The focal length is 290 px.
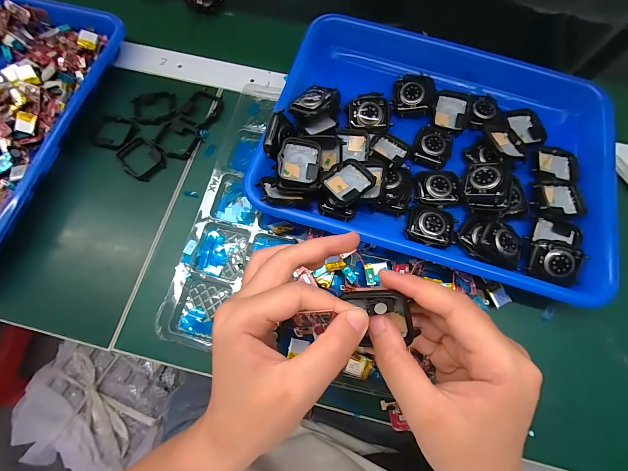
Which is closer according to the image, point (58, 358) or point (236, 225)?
point (236, 225)

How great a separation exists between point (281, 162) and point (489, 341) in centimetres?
20.3

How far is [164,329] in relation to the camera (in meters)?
0.251

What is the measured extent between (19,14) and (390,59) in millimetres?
431

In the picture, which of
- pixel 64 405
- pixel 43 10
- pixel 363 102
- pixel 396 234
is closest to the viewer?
pixel 396 234

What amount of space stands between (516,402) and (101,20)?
49.9 cm

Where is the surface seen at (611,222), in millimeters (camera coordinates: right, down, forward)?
(263, -12, 260)

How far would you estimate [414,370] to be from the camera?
15.3cm

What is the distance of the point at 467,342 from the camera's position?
14.4cm

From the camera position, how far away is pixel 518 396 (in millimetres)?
137

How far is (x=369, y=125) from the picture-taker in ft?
0.970

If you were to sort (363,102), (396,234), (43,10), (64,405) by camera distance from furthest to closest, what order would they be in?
(64,405), (43,10), (363,102), (396,234)

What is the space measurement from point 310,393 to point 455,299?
0.085 metres

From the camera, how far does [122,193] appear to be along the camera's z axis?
29.1cm

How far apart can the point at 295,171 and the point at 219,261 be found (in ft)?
0.363

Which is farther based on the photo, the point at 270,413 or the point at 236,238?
the point at 236,238

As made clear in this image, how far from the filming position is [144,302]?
279 millimetres

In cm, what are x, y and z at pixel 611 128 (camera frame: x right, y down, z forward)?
(29.4, -10.5, 29.1)

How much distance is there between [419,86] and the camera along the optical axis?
304mm

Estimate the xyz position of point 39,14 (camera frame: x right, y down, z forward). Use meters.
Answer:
(-0.314, -0.253, 0.337)

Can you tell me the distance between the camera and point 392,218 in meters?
0.283

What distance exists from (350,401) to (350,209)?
16.6 cm

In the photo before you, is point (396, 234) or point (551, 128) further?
point (551, 128)
